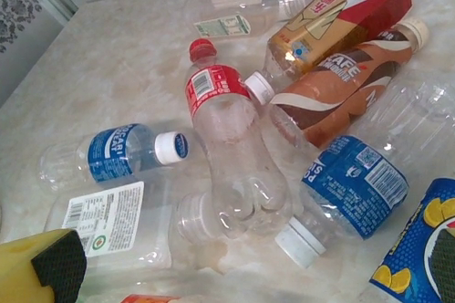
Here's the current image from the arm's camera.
If y counts upward from the bottom of the image, does min(y of the white cap @ (301, 243), y of the amber bottle @ (339, 11)) equal the y of the white cap @ (301, 243)?
A: no
B: yes
B
A horizontal line sweeps up the photo from the bottom edge. Which of the amber bottle @ (339, 11) or the white cap @ (301, 243) does it touch first?
A: the white cap
B: the amber bottle
A
If a grasp were aimed at the exact centre of this view, on which side of the white cap @ (301, 243) would the gripper close, right or left?
A: right
B: left
B
Laying a cloth over one half of the frame, left or right, which half leaves the amber bottle @ (339, 11) uncovered?
A: right
B: left
B
A person stands in front of the camera, facing it. Which of their hands, left or right, is farther from the white cap @ (301, 243)?
A: right
B: left
A
